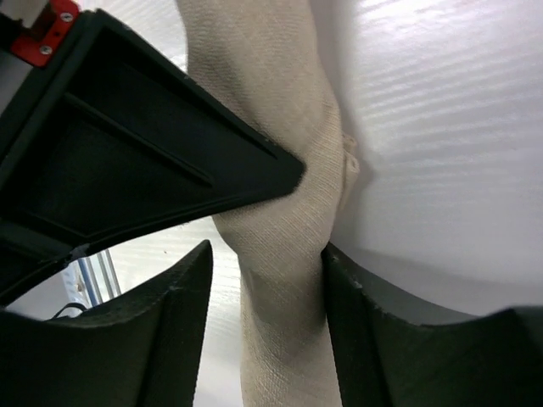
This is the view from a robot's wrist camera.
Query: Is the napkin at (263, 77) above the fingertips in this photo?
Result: yes
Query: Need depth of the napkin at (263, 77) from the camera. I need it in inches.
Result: 5 inches
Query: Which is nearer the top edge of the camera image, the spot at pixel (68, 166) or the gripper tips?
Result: the spot at pixel (68, 166)
